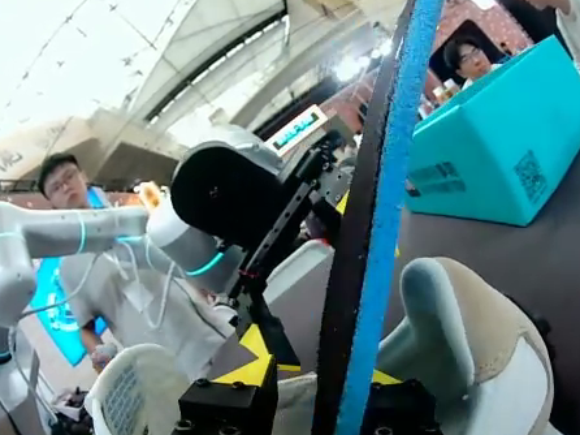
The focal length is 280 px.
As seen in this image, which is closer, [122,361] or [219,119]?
[122,361]

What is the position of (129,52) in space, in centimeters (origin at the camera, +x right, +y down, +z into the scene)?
(-298.9, -317.5, 377.6)

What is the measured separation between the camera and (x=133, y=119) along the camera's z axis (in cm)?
502.1

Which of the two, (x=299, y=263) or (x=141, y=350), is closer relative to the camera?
(x=141, y=350)

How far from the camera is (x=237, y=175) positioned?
20.0 cm

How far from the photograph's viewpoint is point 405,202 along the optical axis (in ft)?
1.751

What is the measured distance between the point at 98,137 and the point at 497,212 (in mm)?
6146

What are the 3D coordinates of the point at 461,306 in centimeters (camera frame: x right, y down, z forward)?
(5.0, 2.4, 6.5)

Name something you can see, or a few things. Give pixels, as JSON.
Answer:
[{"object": "insole", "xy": [375, 197]}]

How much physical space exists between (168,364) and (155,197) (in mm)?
5541

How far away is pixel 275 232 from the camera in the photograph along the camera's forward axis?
213 mm

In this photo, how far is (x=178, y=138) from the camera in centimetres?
647.8

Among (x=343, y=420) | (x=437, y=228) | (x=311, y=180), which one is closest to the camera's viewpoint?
(x=343, y=420)

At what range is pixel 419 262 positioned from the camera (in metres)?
0.085

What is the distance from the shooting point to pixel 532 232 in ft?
0.631

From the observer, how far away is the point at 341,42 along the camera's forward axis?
19.463 feet

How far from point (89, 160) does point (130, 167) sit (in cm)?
122.5

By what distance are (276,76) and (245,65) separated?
837 millimetres
